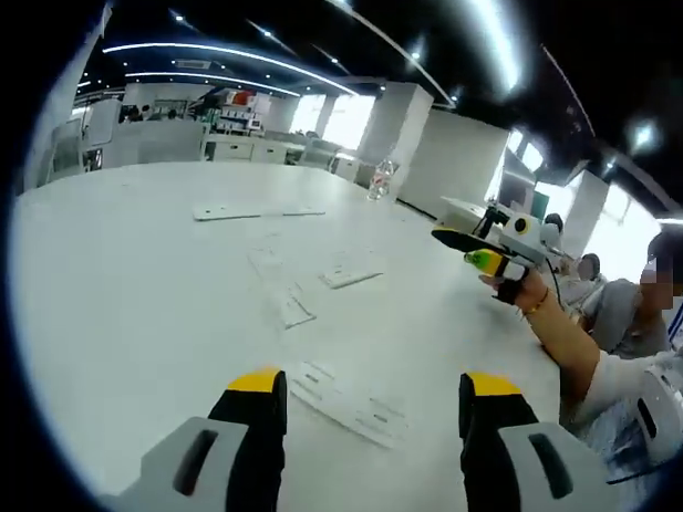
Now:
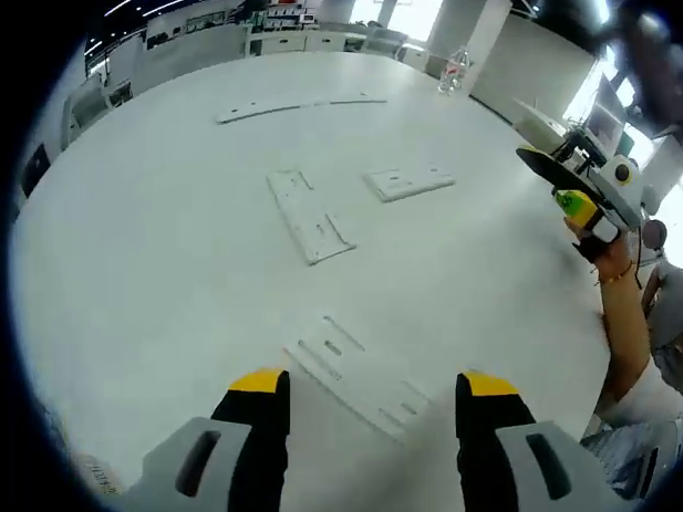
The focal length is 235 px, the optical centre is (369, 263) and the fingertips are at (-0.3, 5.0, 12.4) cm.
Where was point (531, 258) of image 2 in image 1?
[464, 319]
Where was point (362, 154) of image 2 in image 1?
[312, 255]
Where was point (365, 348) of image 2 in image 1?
[341, 380]
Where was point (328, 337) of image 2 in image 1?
[307, 372]
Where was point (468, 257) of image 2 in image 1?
[409, 323]
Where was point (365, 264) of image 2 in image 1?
[328, 328]
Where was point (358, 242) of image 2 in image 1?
[317, 315]
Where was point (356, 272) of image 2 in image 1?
[322, 333]
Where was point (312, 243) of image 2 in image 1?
[285, 312]
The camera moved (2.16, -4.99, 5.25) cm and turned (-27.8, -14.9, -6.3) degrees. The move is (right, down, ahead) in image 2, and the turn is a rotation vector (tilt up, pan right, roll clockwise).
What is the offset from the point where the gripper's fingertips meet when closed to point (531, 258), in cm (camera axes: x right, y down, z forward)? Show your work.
Match in image 1: (464, 319)
Lens distortion: too large to triangulate
Depth ≈ 22.8 cm
Right of the camera ≈ 19.2 cm
Down from the camera ≈ -0.7 cm
From the fingertips = (right, down, depth) - fingertips = (19.2, -0.7, 22.8) - (-0.3, 5.0, 12.4) = (19.5, -5.7, 10.4) cm
Between the fingers? no
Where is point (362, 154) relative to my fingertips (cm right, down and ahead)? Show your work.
Match in image 1: (312, 255)
Lens distortion: too large to triangulate
Depth ≈ 24.9 cm
Right of the camera ≈ -0.7 cm
Down from the camera ≈ -12.6 cm
From the fingertips = (right, down, depth) - fingertips = (-0.7, -12.6, 24.9) - (-0.3, 5.0, 12.4) = (-0.4, -17.6, 12.5) cm
Between the fingers? no
